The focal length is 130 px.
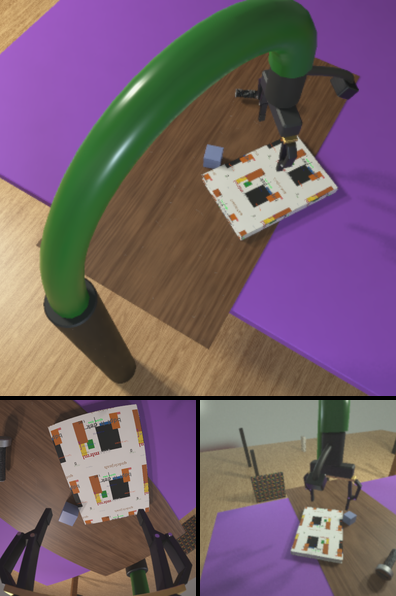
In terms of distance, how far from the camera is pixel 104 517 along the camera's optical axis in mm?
281

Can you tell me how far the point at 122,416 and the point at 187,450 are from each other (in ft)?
0.524

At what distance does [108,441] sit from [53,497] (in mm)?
164

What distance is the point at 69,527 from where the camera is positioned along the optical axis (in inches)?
12.57

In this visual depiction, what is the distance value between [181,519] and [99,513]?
1.400 m

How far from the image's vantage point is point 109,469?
223mm

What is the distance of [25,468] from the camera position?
23.4cm

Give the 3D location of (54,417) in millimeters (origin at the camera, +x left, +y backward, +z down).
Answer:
(75, -186, -140)

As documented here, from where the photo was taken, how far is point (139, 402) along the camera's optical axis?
0.571 ft

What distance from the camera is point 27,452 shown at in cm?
21.6

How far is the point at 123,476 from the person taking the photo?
0.756 ft

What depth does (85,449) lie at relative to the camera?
204mm

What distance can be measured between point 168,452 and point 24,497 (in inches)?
13.00

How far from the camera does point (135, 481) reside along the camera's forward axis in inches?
9.29

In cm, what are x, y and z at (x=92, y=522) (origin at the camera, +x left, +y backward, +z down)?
(1.1, -28.8, 5.5)

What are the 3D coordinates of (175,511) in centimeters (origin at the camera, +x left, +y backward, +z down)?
(-20.5, -30.0, 3.6)

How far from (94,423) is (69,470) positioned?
0.306 feet
